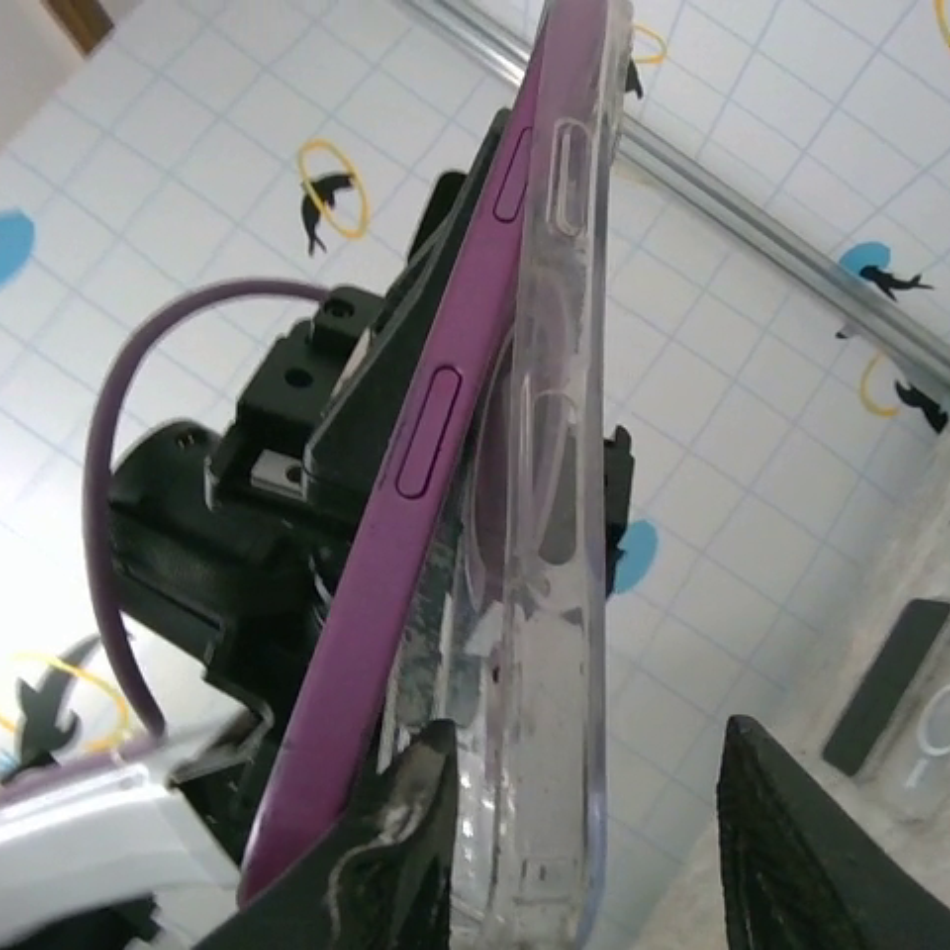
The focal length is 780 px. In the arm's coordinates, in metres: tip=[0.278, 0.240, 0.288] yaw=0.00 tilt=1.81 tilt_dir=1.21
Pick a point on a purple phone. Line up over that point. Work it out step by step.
Purple phone: pixel (430, 456)
Spot straight below the gripper: right of the picture
Gap right in the picture ≈ 0.020 m, ignoring height (the point only appears left of the landing spot because of the viewpoint)
Gap up in the picture ≈ -0.003 m
Picture right, in the arm's axes = (cos(yaw), sin(yaw)) = (cos(0.00), sin(0.00)) = (1.000, 0.000)
Picture up, in the arm's axes = (-sin(yaw), cos(yaw)) = (0.000, 1.000)
Move = gap right × picture right + gap up × picture up = 0.020 × (1.000, 0.000) + (-0.003) × (0.000, 1.000) = (0.020, -0.003) m
Target = tip + move = (0.278, 0.240) + (0.020, -0.003) = (0.298, 0.237) m
Distance to move = √(0.020² + (-0.003)²) = 0.02022 m
Lined up to begin with (within 0.02 m)? 0.02022 ≥ 0.02, so no
